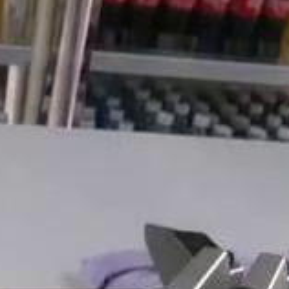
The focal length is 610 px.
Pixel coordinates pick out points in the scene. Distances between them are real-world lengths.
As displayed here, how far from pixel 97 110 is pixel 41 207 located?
0.857 m

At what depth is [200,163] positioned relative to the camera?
64.1 cm

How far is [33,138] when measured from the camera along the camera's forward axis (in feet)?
1.976

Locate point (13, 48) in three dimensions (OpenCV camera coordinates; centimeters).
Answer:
(-23.9, -17.6, 109.3)

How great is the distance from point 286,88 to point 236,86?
0.118m

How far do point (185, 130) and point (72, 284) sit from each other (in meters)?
0.915

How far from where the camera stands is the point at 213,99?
1513 mm

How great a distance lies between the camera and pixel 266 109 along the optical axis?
153.3 centimetres

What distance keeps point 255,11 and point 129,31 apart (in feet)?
0.831

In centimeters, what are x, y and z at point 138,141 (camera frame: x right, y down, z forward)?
(-0.9, -0.3, 65.2)

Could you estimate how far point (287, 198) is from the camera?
61.7 cm

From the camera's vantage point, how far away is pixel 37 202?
0.499 m

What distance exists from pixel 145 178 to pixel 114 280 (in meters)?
0.177

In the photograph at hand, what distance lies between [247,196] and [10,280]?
270 mm

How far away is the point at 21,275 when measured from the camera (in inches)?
16.20

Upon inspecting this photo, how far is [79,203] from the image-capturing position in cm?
51.4

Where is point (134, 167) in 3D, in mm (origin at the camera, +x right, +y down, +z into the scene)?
(-12, 21, 597)

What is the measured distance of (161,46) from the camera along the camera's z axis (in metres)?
1.239
